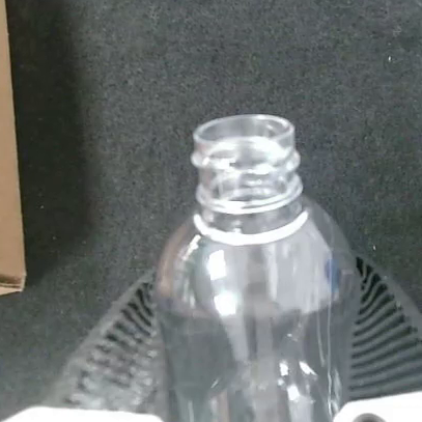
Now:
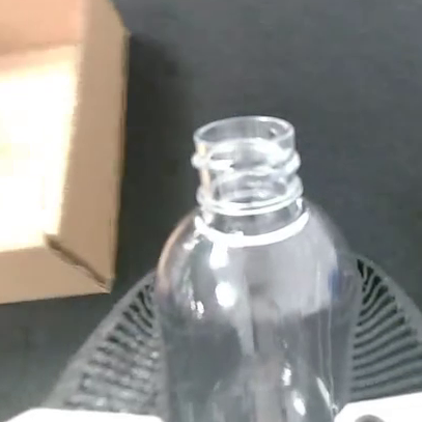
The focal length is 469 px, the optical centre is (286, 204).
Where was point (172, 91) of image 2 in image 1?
[70, 38]
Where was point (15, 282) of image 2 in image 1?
out of view
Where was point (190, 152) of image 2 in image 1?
[100, 113]
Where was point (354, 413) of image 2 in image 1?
on the gripper
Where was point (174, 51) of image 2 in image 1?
out of view
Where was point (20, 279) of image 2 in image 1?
out of view
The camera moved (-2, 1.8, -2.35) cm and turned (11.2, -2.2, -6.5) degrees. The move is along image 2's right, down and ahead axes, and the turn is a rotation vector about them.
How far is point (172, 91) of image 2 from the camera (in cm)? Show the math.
Match in image 1: (70, 38)
Lens distortion: small
With the camera's turn undone = (70, 38) rotated by (-11.2, 2.2, 6.5) degrees = (116, 117)
Disparity in x = 116 - 172 = -56 px
Pixels from centre = 116 - 286 = -170 px
Depth = (focal length · move right - pixels from centre · move ahead) / disparity = (469 · (-2) - (-170) · (-2.35)) / (-56) = (-938 - 399.5) / (-56) = -1337.5 / (-56) = 23.9 cm
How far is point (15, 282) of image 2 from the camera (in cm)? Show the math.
Match in image 1: out of view, so can't triangulate
Estimated depth ≈ 17.9 cm
